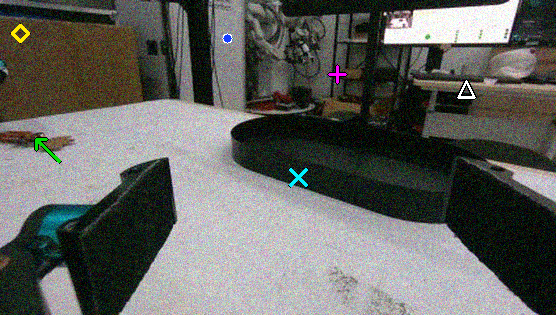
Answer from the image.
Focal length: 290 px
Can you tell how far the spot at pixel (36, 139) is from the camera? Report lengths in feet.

1.3

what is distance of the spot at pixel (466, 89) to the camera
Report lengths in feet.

4.0

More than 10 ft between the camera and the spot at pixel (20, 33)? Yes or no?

no

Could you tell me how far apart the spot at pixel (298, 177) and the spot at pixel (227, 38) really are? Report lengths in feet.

8.2

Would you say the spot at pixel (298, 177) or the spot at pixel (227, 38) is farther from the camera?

spot at pixel (227, 38)

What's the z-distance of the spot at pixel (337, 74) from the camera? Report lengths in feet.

11.1

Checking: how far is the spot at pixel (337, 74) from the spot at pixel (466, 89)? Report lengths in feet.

7.6

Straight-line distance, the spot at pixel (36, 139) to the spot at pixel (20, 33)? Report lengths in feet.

5.2

